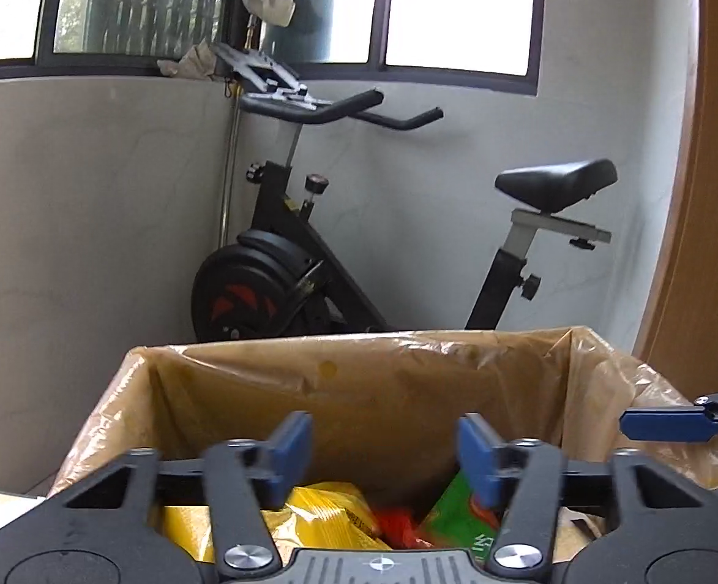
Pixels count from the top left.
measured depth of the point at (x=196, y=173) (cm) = 119.7
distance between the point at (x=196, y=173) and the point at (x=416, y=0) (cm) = 80.7
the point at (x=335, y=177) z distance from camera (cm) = 124.4
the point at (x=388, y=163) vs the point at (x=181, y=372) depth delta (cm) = 95.2
